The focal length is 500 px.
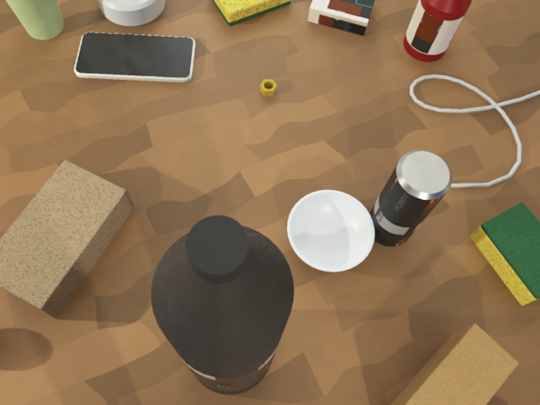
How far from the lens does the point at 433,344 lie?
20.93 inches

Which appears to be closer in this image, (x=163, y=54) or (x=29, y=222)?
(x=29, y=222)

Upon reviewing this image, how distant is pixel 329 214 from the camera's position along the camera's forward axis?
584 mm

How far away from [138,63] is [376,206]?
0.36m

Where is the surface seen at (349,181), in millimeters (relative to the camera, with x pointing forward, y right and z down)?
(611, 97, -26)

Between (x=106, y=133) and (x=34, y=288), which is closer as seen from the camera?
(x=34, y=288)

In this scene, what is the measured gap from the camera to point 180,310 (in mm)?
275

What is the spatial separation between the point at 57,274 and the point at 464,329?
0.41 m

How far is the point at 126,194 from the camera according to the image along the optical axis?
54.5cm

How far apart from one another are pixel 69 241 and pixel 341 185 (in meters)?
0.31

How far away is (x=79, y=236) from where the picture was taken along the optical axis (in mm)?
516

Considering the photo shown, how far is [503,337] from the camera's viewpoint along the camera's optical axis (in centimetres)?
53.8

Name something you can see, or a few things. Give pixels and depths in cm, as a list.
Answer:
- box [61,237]: 51.5 cm
- nut [268,84]: 66.2 cm
- bowl [331,231]: 57.7 cm
- phone [136,57]: 66.5 cm

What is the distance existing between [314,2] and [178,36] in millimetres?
196

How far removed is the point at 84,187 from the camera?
54.0 centimetres

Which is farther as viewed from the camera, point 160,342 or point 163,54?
point 163,54

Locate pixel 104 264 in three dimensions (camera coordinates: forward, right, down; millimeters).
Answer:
(551, -182, 69)

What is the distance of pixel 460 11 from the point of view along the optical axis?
61.9cm
